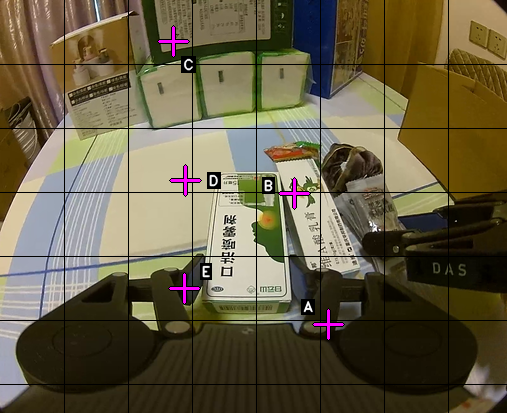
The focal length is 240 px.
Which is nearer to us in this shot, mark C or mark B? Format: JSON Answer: {"estimate": "mark B"}
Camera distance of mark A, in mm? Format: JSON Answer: {"estimate_mm": 61}
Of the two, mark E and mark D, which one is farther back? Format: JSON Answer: {"estimate": "mark D"}
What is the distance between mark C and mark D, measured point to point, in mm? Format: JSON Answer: {"estimate_mm": 187}
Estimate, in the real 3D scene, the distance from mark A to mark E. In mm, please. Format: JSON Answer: {"estimate_mm": 67}
